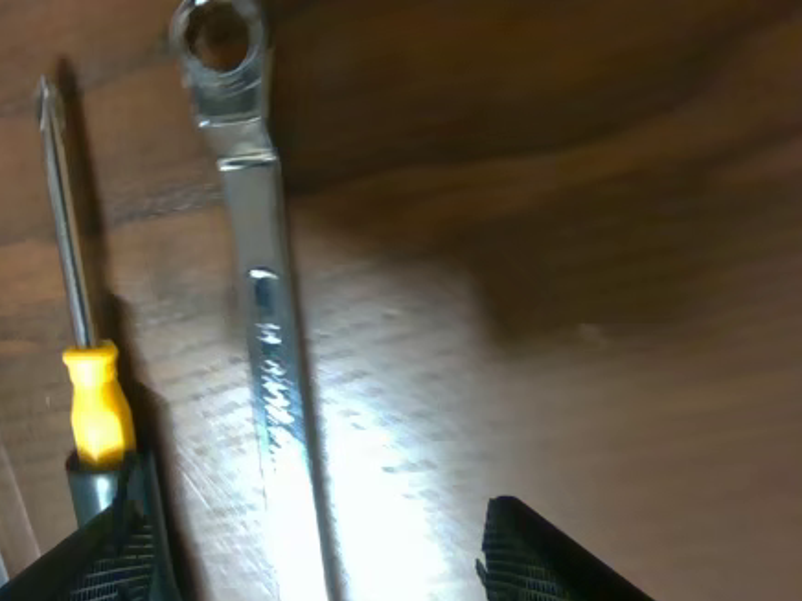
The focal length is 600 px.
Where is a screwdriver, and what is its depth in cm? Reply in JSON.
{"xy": [102, 414], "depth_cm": 11.9}
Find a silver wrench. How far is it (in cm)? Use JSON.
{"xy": [229, 92], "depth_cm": 10.2}
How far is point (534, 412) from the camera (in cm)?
12.2
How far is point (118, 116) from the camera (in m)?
0.111
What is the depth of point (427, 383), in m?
0.122
